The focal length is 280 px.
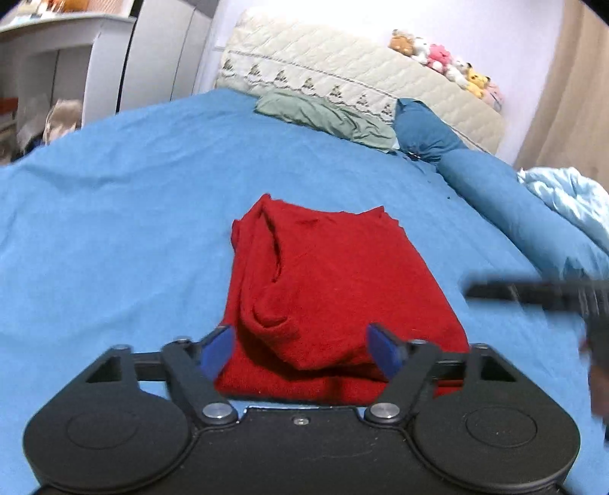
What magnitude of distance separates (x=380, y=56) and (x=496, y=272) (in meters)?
1.39

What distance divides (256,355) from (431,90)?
1.75m

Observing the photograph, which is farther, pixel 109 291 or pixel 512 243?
pixel 512 243

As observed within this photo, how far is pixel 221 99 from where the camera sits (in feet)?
3.33

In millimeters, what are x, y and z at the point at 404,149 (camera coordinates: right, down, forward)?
(546, -578, 1328)

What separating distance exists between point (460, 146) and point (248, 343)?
1.63 metres

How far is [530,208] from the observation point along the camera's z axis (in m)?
0.63

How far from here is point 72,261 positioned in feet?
0.60

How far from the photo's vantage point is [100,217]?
242 mm

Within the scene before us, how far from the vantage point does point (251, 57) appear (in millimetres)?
1220

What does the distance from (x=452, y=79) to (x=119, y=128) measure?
5.811 feet

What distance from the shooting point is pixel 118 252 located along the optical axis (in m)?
0.22

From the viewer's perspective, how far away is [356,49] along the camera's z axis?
47.84 inches

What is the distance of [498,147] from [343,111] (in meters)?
1.19

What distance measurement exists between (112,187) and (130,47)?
74.7 cm

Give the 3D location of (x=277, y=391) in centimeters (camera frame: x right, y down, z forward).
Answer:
(-1.4, 8.2, 16.2)

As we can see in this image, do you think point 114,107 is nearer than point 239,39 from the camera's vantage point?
Yes

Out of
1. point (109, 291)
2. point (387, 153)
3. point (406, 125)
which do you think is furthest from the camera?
point (406, 125)

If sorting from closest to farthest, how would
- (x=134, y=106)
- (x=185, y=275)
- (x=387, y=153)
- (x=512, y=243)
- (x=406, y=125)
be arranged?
1. (x=185, y=275)
2. (x=512, y=243)
3. (x=134, y=106)
4. (x=387, y=153)
5. (x=406, y=125)

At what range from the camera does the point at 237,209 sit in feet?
1.12

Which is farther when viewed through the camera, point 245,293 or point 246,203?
point 246,203

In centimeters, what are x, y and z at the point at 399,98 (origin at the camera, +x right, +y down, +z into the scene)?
(56.6, -91.6, 133.6)

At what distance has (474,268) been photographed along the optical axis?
0.45 m
